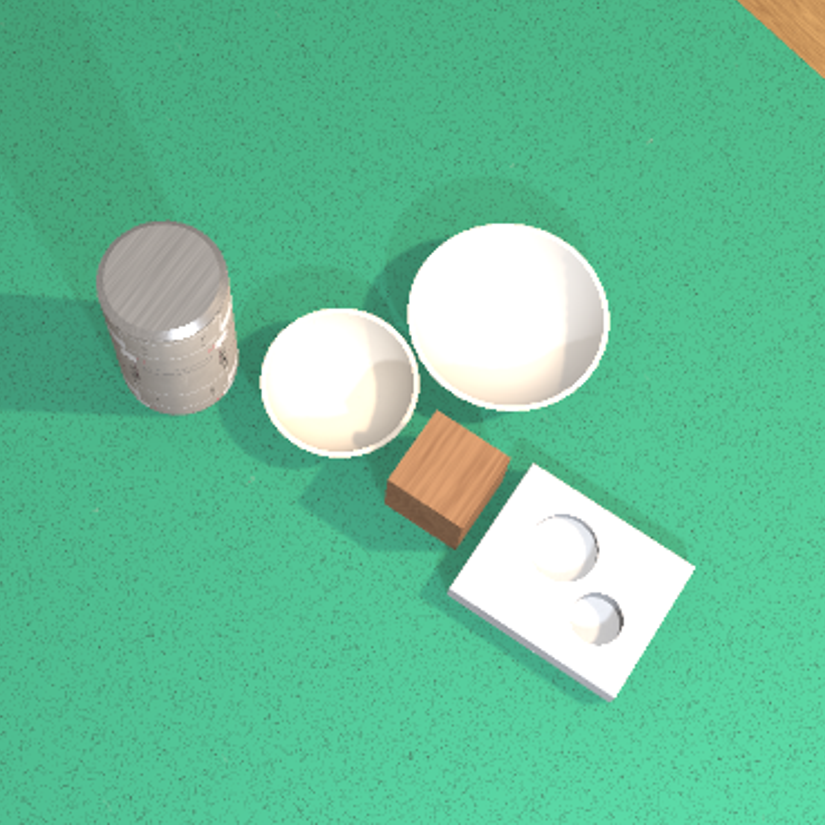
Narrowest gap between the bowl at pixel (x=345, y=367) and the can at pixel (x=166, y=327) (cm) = 1.6
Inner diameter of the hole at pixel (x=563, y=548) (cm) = 3.8
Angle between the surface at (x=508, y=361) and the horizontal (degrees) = 0
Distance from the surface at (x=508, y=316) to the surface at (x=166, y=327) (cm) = 22.6
